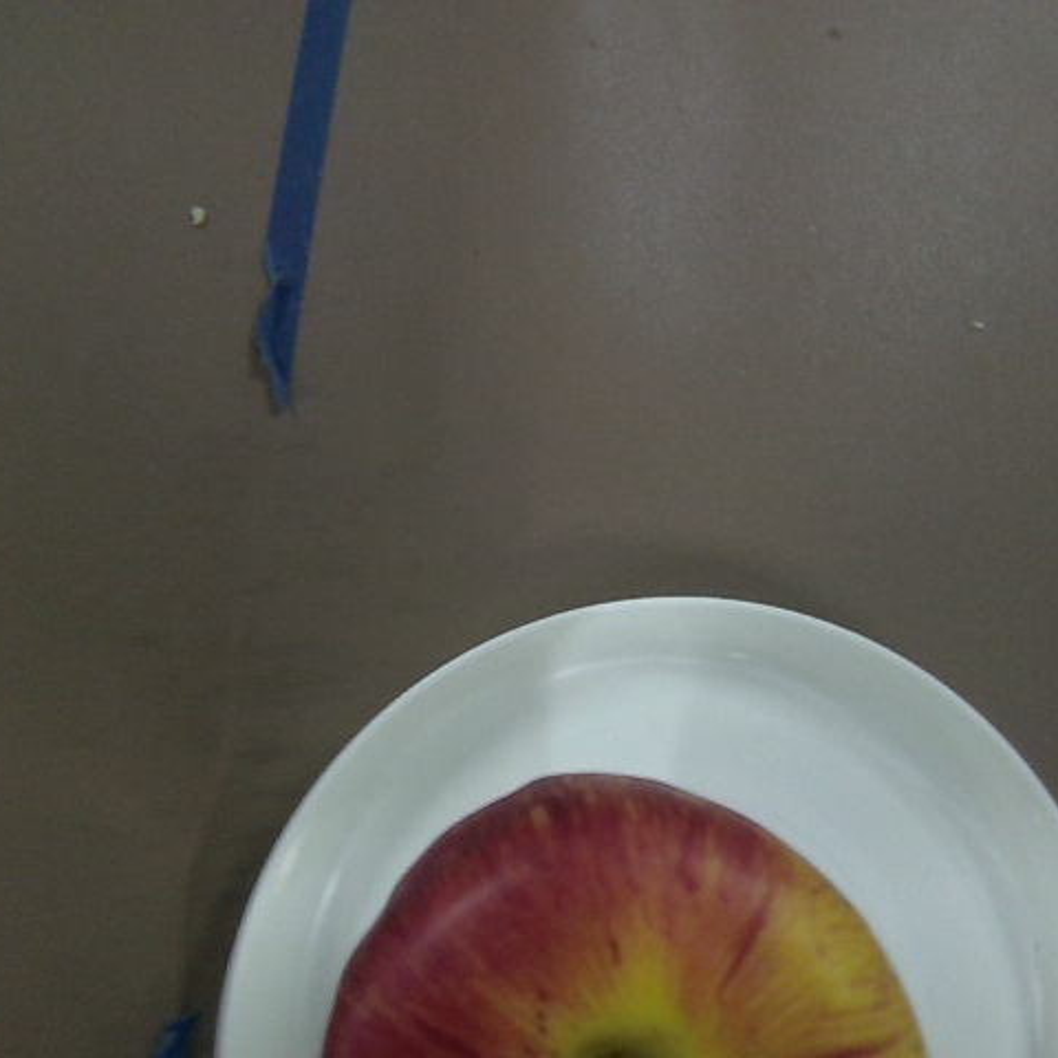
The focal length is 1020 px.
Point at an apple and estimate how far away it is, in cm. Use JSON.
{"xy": [569, 869], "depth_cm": 14.9}
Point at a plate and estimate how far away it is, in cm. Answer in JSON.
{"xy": [776, 715], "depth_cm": 22.6}
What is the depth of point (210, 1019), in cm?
21.4
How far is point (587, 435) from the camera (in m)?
0.236
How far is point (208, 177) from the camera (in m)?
0.232
